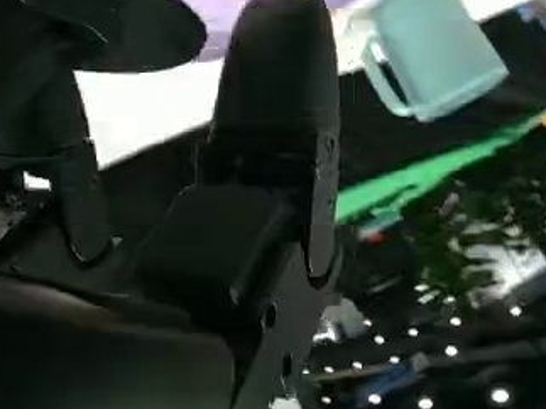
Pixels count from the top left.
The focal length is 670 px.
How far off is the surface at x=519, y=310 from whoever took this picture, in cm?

435.5

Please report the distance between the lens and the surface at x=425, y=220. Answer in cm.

413.9

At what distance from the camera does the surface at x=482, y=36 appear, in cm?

51.1

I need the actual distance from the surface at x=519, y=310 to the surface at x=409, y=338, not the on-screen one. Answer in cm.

74.0

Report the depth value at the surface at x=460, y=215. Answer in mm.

4142

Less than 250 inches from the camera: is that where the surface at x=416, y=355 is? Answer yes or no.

Yes.

